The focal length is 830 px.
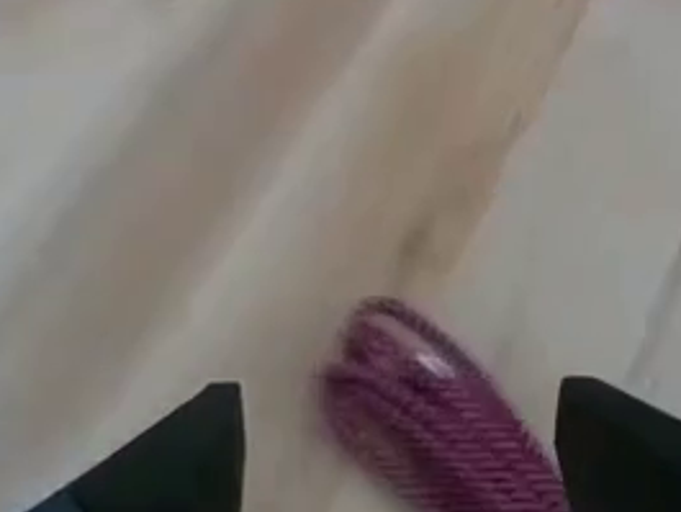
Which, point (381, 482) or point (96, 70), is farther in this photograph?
point (96, 70)

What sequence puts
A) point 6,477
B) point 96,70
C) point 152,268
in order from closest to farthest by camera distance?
point 6,477
point 152,268
point 96,70

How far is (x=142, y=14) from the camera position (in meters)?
0.213

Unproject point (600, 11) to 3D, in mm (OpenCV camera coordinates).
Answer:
(71, -67, 230)

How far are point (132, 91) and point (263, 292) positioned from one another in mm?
62

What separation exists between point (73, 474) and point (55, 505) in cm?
9.9

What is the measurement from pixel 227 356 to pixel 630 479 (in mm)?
105

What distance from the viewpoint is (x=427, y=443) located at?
0.160 m

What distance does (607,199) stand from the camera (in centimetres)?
20.3

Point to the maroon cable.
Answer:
(468, 474)

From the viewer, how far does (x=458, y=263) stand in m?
0.191

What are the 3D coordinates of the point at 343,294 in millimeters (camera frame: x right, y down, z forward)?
(0, 9, 185)

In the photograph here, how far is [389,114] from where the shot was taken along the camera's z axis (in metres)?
0.207

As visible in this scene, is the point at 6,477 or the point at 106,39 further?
the point at 106,39

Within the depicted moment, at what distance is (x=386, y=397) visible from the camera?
164 mm

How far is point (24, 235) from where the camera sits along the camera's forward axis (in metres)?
0.183

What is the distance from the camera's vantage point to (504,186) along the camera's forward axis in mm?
201

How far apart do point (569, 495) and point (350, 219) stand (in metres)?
0.102
